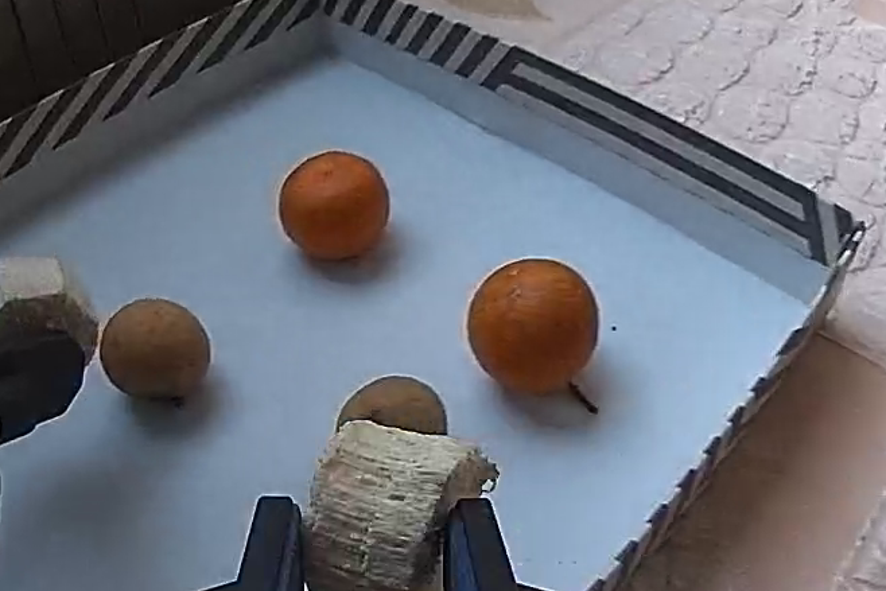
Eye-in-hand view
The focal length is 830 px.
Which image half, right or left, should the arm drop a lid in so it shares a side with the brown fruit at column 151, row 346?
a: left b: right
a: left
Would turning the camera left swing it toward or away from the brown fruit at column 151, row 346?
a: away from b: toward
b: toward
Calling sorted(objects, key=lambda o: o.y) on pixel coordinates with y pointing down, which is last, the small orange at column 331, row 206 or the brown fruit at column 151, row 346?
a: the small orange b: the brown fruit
b: the brown fruit
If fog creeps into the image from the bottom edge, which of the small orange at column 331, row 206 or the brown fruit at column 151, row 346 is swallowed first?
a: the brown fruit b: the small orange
a: the brown fruit
